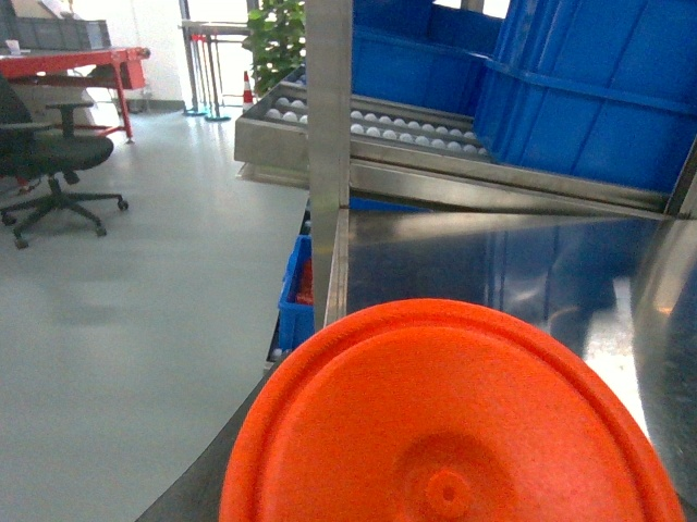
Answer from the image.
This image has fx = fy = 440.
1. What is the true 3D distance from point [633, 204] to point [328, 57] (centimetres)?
59.5 centimetres.
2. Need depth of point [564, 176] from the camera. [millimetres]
775 millimetres.
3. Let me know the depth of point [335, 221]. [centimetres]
74.2 centimetres.
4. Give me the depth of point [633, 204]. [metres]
0.786 metres.
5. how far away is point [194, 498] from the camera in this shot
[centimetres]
7.1 centimetres.
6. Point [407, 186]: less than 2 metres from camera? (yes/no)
Yes.
